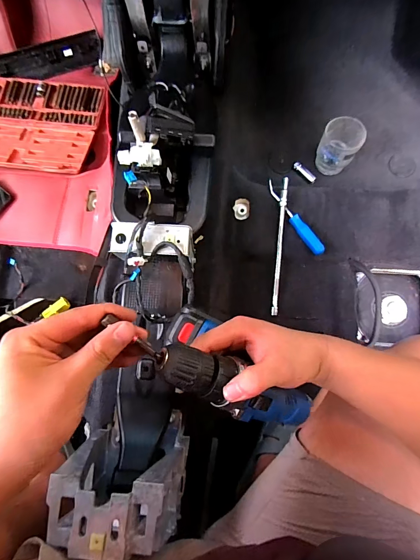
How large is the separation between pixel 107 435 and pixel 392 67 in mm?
1156

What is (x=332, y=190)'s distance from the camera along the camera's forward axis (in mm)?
706

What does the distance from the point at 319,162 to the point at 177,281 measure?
493 millimetres

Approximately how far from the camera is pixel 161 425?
0.521 m

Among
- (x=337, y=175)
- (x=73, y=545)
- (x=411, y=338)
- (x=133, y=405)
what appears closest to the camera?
(x=73, y=545)

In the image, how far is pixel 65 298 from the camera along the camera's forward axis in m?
0.693

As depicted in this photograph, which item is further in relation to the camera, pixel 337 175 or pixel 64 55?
pixel 64 55

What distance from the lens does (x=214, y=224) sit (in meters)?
0.653

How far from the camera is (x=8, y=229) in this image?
2.320 ft

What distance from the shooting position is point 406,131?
811mm

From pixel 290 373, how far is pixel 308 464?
0.622 ft

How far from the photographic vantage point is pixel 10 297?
701 mm

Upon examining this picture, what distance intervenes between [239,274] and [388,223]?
347 millimetres

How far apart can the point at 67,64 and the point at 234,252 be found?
760 mm

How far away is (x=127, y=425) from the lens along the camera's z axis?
522mm

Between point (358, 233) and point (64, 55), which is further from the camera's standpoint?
point (64, 55)

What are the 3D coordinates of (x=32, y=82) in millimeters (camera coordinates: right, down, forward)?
(-488, -542, 842)

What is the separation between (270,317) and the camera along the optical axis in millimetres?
676

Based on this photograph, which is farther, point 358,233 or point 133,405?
point 358,233

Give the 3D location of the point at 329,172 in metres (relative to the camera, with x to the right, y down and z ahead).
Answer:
(0.299, -0.271, 0.777)

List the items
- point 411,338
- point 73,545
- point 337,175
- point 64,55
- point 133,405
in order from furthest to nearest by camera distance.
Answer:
point 64,55 > point 337,175 > point 133,405 > point 411,338 > point 73,545

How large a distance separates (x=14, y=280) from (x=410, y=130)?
3.479 feet

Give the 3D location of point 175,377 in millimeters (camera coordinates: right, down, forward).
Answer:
(-31, 86, 267)
